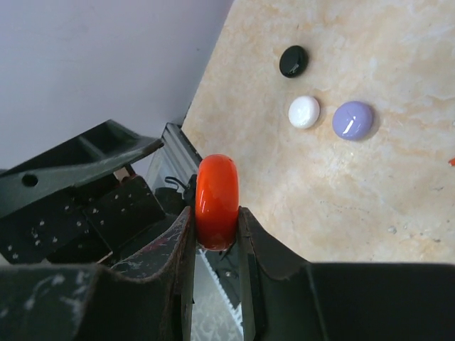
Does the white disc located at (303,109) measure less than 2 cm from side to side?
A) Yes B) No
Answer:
B
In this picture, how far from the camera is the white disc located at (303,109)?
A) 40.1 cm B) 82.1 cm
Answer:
A
